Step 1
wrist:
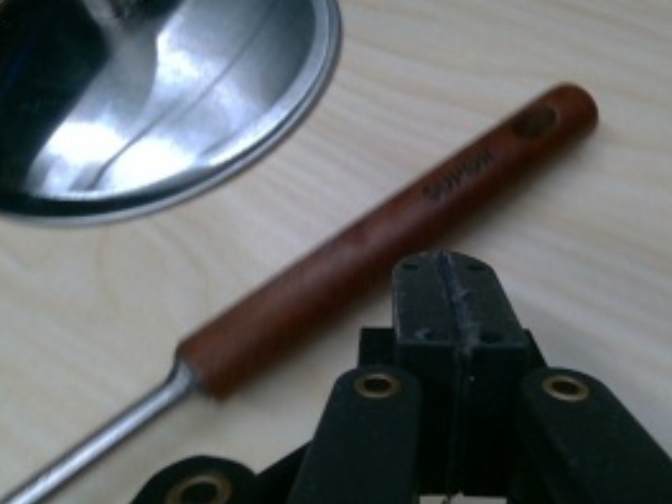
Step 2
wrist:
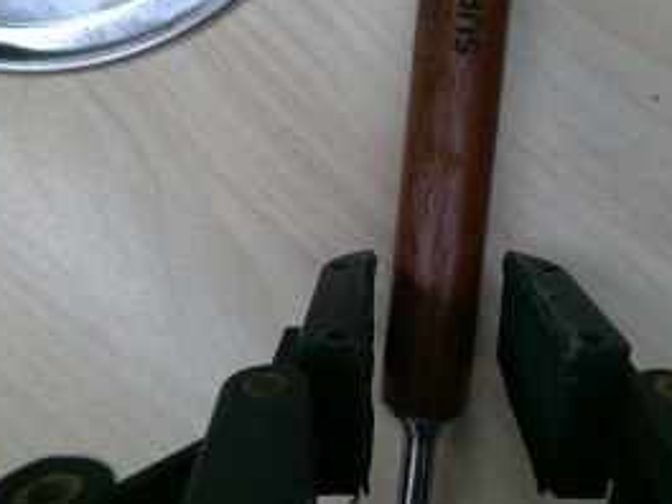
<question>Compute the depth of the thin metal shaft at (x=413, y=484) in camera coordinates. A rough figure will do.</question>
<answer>Approximately 9cm.</answer>
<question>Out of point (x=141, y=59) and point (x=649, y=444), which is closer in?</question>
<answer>Point (x=649, y=444).</answer>
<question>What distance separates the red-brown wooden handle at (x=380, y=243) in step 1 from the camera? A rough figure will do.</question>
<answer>Approximately 13cm.</answer>
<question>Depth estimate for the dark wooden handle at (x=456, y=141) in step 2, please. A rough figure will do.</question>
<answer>Approximately 9cm.</answer>
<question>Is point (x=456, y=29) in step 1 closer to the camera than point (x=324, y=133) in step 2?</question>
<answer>No.</answer>
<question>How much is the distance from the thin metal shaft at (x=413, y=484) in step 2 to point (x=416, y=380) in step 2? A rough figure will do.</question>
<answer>Approximately 2cm.</answer>
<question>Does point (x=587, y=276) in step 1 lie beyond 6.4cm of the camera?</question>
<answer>Yes.</answer>
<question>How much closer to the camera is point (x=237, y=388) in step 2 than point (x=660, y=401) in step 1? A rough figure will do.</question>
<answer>5cm.</answer>
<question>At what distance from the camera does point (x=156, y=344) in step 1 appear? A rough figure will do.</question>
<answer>Approximately 14cm.</answer>
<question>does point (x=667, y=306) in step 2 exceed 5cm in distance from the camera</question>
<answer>Yes.</answer>
